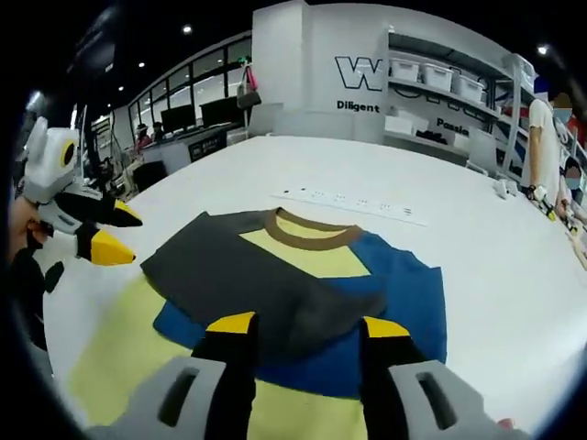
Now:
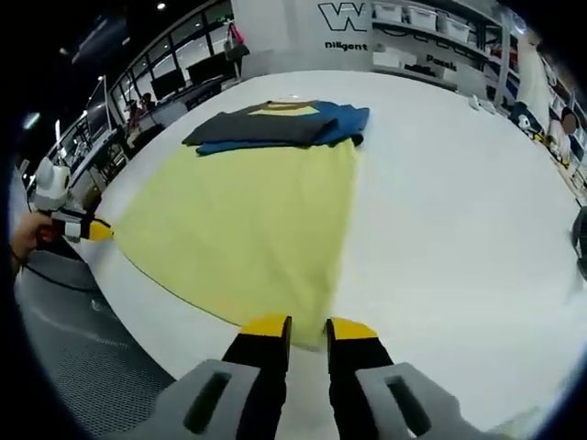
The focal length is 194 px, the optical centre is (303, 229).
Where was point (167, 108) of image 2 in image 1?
[170, 146]
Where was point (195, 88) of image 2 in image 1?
[202, 131]
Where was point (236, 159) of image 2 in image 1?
hidden
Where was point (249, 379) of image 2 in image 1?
on the gripper
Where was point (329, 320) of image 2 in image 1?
on the gripper
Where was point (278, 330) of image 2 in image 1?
on the gripper
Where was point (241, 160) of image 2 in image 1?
hidden
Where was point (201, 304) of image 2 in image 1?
out of view
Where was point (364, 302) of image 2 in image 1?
out of view
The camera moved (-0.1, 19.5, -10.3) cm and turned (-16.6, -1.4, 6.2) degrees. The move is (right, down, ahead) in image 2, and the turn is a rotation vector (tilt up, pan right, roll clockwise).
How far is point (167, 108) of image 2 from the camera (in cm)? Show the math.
In image 1: (170, 146)
Lens distortion: too large to triangulate
Depth ≈ 148.3 cm
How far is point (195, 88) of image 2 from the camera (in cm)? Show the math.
In image 1: (202, 131)
Lens distortion: too large to triangulate
Depth ≈ 151.6 cm
